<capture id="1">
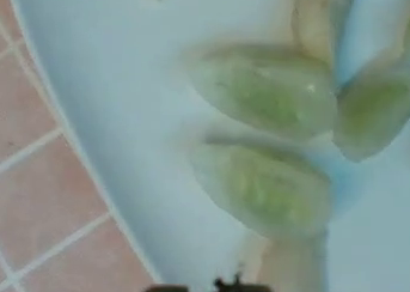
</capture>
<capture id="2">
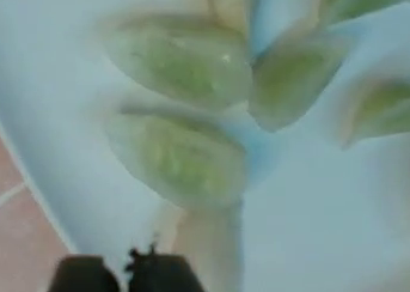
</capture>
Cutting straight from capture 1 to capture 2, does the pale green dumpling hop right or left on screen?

Left.

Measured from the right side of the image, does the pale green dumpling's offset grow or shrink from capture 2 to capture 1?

Shrink.

